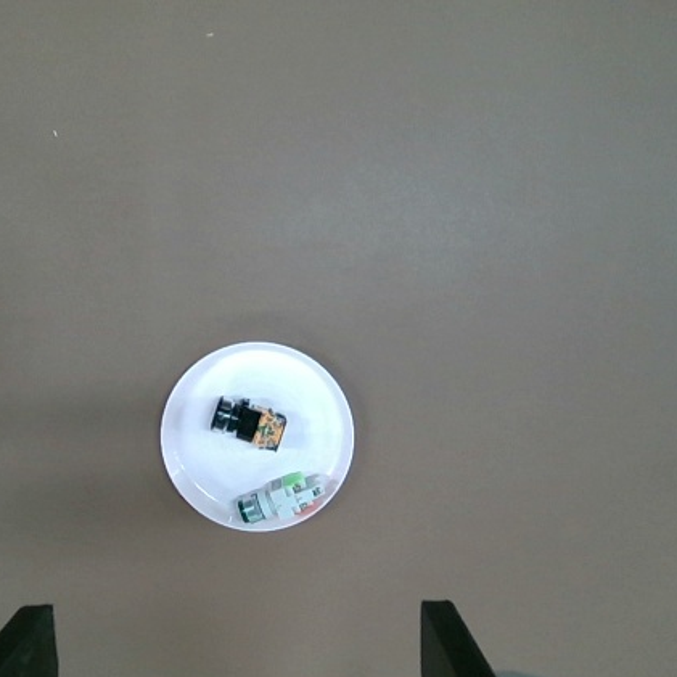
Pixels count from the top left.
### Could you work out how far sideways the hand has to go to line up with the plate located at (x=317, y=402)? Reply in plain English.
From here, 5.3 cm right.

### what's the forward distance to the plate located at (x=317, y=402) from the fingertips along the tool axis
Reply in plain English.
Roughly 44.2 cm ahead of the tips.

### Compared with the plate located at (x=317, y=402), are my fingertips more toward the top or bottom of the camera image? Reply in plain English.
The fingertips are closer to the bottom edge than the plate located at (x=317, y=402).

